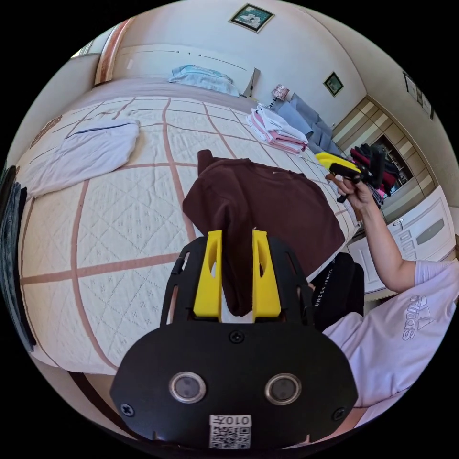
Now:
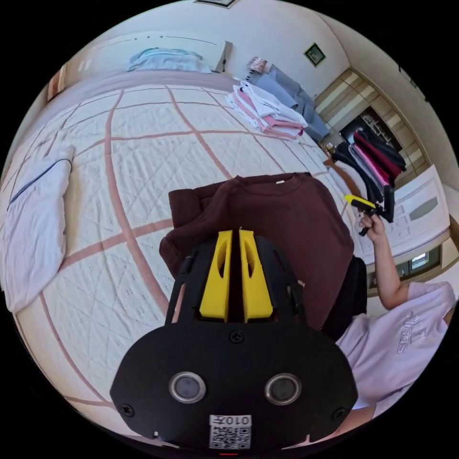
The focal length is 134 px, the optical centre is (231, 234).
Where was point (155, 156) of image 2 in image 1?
[193, 139]
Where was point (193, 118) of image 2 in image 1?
[219, 127]
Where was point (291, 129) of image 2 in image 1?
[294, 144]
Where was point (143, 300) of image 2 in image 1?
[168, 190]
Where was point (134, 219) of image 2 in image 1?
[177, 159]
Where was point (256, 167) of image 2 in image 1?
[257, 159]
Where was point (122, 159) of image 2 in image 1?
[173, 136]
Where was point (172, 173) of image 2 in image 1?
[202, 148]
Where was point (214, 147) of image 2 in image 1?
[230, 144]
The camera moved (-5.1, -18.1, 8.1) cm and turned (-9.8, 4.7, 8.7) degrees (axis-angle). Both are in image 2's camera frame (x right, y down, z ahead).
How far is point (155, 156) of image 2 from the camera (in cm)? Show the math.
In image 1: (193, 139)
Lens distortion: too large to triangulate
Depth ≈ 20.0 cm
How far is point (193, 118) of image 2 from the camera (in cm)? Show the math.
In image 1: (219, 127)
Lens distortion: too large to triangulate
Depth ≈ 28.8 cm
